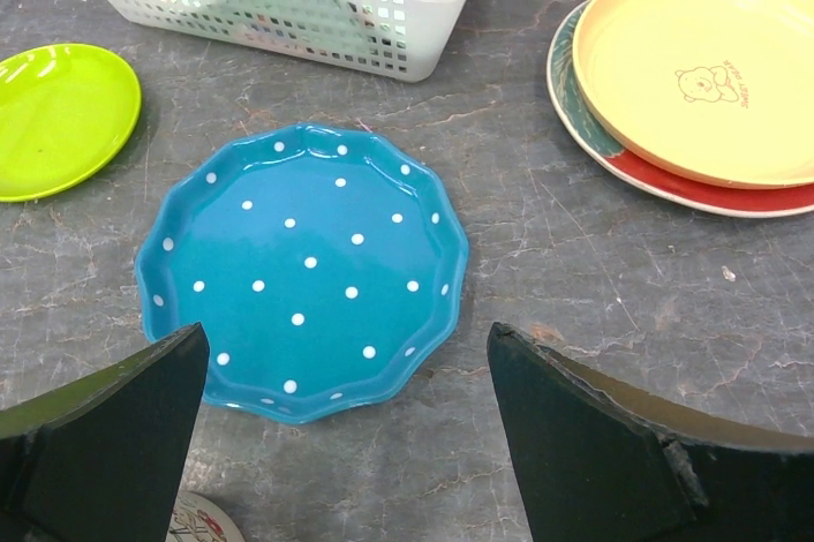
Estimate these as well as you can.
[INFO] side offset from the gripper to the lime-green plate @ (39, 121): Left 9.4in.
[INFO] the dish rack @ (383, 37) L/R of the fingertips: Right.
[INFO] the blue dotted plate @ (304, 253) horizontal side vs hand: Left.
[INFO] fingers to the blue dotted plate @ (304, 253) forward along the approach axis: 5.1in.
